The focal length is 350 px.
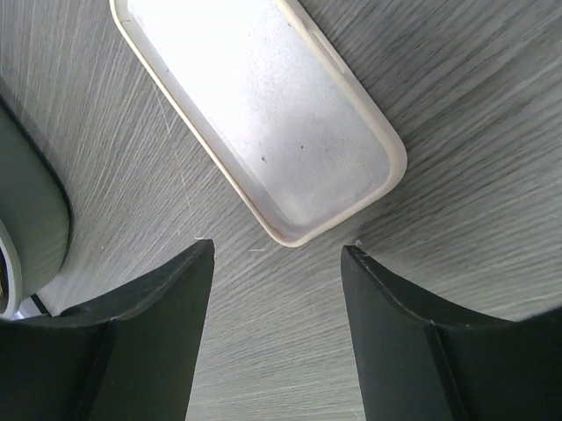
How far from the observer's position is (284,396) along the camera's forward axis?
0.780 feet

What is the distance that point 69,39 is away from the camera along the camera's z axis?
0.696 feet

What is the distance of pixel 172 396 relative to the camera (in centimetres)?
9.7

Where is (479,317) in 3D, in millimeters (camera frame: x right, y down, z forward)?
(41, 22, 71)

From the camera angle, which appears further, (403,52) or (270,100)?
(270,100)

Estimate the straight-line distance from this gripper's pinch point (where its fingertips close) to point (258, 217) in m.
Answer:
0.022

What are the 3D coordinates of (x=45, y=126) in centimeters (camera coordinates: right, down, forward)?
(-19.4, -6.8, 27.9)

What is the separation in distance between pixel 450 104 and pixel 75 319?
0.388ft

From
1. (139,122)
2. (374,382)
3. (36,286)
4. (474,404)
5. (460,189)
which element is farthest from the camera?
(36,286)

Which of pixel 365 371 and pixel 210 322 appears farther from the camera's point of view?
pixel 210 322

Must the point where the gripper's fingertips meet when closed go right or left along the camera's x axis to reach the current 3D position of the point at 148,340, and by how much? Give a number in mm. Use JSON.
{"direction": "left", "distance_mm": 28}

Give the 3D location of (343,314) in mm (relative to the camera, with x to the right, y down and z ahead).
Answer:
(31, 53, 175)

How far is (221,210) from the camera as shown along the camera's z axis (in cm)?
19.6

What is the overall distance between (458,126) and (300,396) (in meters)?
0.195

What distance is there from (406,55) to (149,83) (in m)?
0.138

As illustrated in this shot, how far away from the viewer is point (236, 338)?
242mm

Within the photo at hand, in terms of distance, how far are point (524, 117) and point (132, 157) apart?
0.211 meters

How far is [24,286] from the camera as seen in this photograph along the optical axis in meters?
0.307

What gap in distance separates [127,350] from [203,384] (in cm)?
27.2

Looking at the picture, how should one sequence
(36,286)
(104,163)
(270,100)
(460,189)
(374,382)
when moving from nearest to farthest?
(374,382) < (460,189) < (270,100) < (104,163) < (36,286)

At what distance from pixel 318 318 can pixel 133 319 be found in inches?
5.18

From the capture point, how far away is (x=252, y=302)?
8.44 inches

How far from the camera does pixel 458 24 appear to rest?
10.1 cm

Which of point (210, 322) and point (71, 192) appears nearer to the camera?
point (210, 322)

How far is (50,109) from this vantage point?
0.262m

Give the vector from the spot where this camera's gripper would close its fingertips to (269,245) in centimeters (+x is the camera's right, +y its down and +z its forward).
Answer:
(-0.4, 0.1, 3.6)

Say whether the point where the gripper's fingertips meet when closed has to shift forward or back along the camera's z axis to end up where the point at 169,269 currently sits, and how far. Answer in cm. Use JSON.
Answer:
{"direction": "back", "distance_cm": 4.1}
